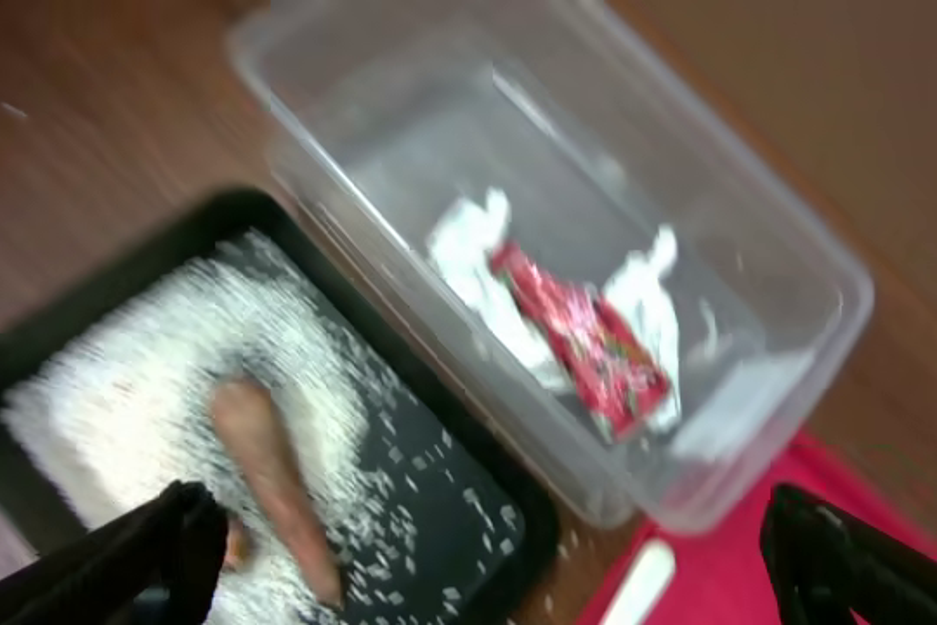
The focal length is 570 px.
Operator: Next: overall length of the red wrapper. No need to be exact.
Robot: 118 mm
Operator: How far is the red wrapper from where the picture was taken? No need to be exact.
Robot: 334 mm
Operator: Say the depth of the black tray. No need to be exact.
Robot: 332 mm
